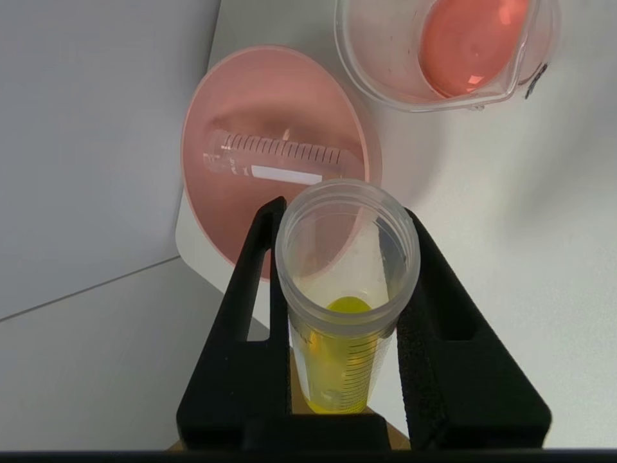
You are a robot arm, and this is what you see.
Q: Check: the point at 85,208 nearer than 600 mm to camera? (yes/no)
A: yes
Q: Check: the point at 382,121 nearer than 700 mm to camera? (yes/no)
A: yes
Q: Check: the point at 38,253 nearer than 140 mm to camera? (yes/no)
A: no
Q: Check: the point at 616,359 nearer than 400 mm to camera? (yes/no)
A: yes
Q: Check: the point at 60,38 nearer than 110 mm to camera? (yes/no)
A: no
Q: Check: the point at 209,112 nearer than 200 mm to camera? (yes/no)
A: no
